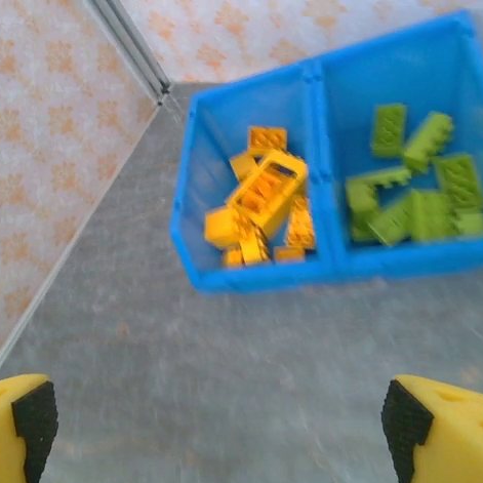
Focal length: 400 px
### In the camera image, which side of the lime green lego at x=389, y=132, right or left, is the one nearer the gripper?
Left

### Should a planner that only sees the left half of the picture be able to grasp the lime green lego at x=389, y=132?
No

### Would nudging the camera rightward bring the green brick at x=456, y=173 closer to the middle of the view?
Yes

